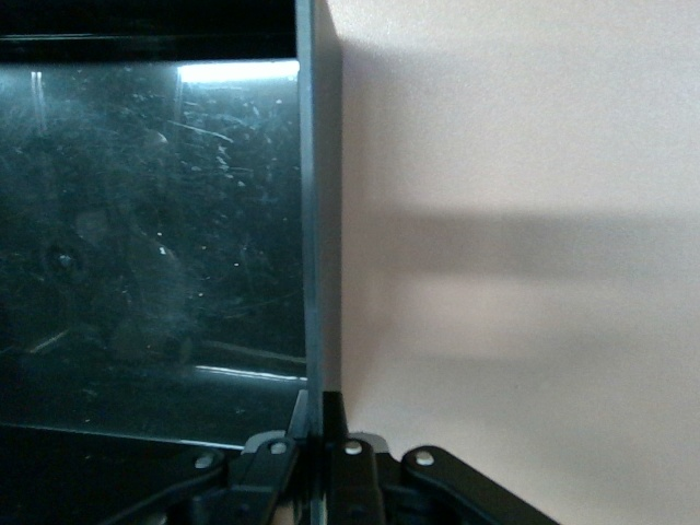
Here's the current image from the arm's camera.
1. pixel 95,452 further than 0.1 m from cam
Yes.
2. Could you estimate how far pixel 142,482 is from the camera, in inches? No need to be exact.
About 4 in from the camera.
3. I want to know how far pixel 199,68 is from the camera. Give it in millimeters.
I'd estimate 180 mm.
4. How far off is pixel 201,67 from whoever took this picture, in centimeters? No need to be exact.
Somewhere near 18 cm.
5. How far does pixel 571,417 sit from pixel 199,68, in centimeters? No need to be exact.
Somewhere around 24 cm.
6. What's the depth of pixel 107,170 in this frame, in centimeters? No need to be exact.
Estimated at 20 cm.
